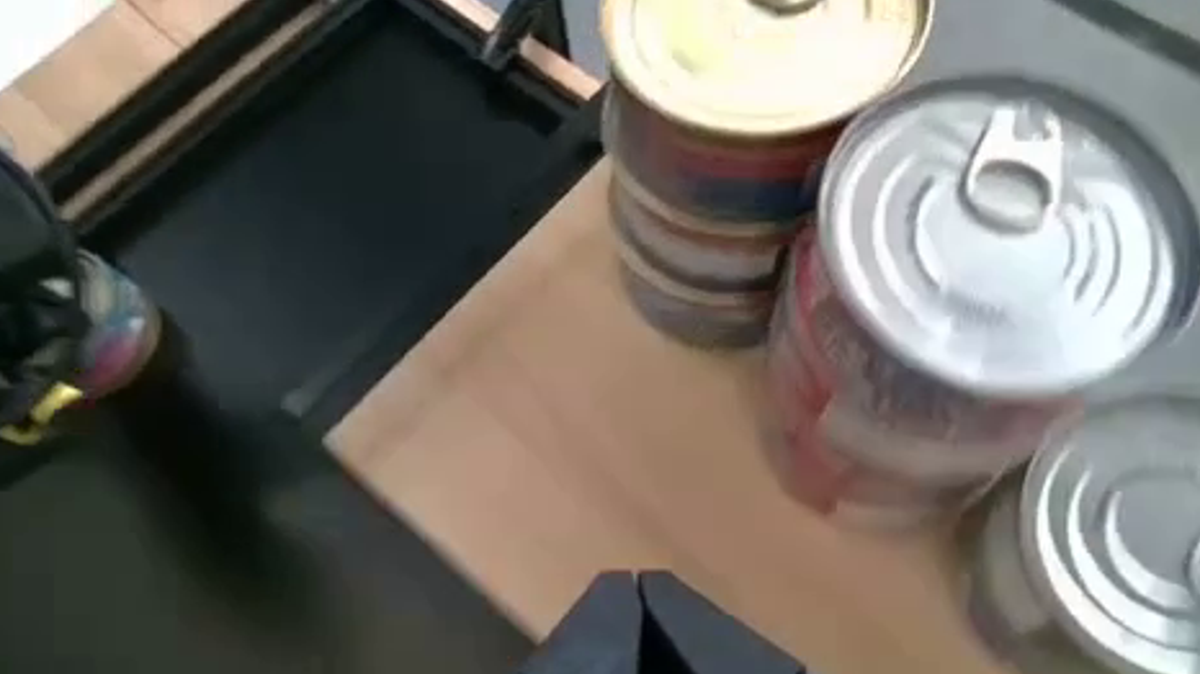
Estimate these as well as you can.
In image coordinates where y increases downward, which object has the smaller y value: the gold lid at pixel [750, 65] or the can at pixel [1175, 541]? the gold lid
Taking max over x of the image's centre point and the can at pixel [1175, 541], which would be picked, the centre or the object? the object
Is pulling the gold lid at pixel [750, 65] to the right in the photo a way to move it away from the can at pixel [1175, 541]? no
